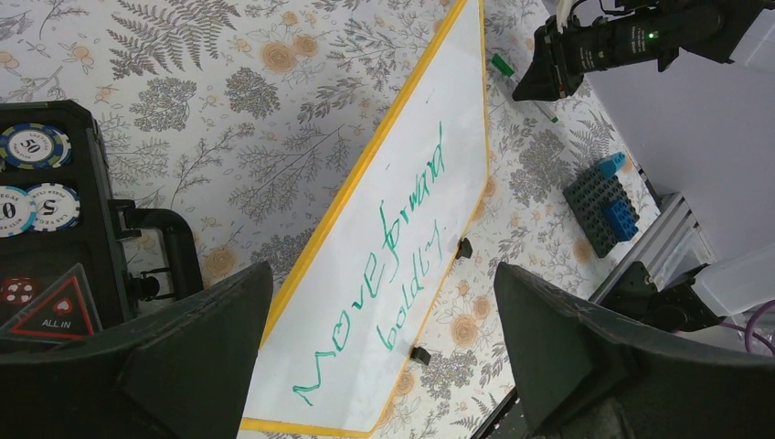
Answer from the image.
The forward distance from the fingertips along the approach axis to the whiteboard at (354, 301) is 0.054 metres.
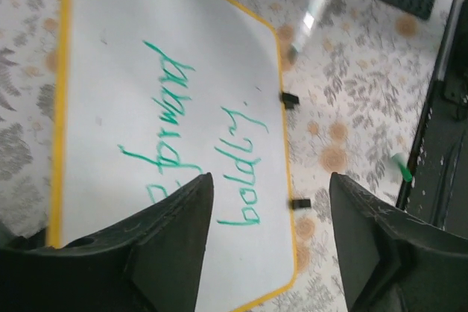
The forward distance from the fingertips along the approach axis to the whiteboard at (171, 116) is 0.119 metres.
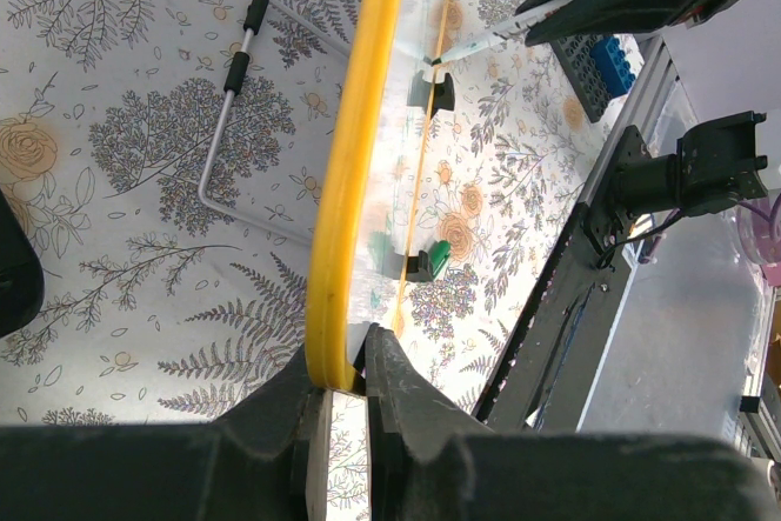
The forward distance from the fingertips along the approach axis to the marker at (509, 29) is 0.216 metres.
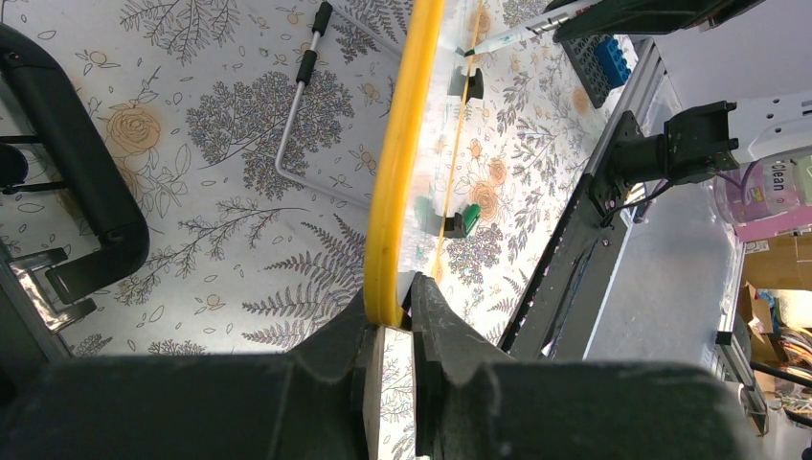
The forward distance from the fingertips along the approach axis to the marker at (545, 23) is 0.172 metres.
